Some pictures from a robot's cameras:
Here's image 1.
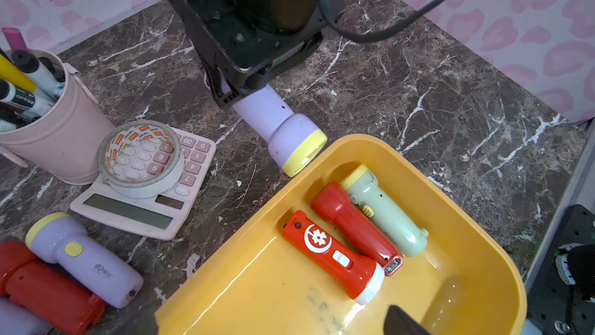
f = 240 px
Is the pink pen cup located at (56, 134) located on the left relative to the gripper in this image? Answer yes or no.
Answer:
yes
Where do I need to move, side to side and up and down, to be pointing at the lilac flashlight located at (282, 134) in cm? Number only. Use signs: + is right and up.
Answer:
[1.0, 3.3]
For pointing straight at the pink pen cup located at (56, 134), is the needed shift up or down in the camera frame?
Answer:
up
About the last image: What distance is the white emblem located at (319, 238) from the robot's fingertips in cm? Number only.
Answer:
18.6
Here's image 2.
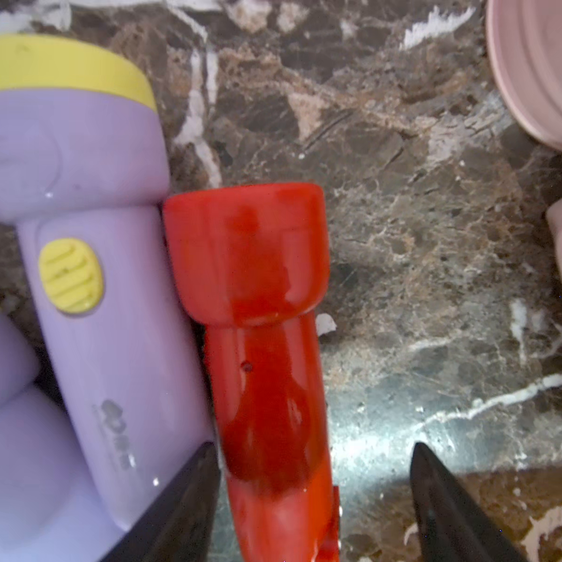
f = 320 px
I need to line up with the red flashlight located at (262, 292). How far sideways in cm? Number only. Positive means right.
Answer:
-1.3
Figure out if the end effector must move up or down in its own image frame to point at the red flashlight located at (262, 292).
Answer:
up
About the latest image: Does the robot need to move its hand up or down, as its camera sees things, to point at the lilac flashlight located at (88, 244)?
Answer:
up
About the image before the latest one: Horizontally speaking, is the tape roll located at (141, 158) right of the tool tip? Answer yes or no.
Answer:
no
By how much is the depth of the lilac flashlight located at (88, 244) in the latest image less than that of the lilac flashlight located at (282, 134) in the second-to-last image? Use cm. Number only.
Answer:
12.0
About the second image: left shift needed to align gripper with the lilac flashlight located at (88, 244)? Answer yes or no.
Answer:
yes
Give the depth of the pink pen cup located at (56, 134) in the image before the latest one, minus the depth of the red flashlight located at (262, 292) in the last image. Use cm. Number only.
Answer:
15.1
